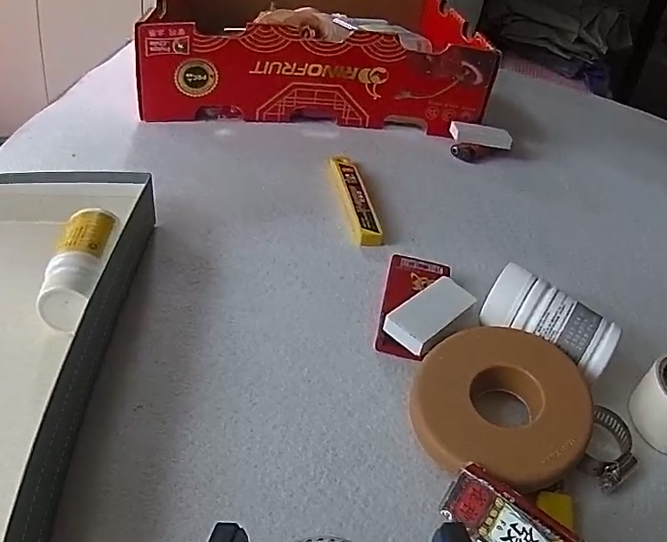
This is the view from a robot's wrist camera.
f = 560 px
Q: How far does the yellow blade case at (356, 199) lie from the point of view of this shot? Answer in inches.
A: 14.2 inches
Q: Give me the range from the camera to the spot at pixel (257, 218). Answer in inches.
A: 13.6 inches
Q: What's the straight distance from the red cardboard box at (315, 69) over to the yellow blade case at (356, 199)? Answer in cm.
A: 13.9 centimetres
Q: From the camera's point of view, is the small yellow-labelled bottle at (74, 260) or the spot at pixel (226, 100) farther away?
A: The spot at pixel (226, 100)
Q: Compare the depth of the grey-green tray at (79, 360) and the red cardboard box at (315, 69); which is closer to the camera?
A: The grey-green tray
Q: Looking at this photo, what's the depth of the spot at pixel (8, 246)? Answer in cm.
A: 29.8 centimetres
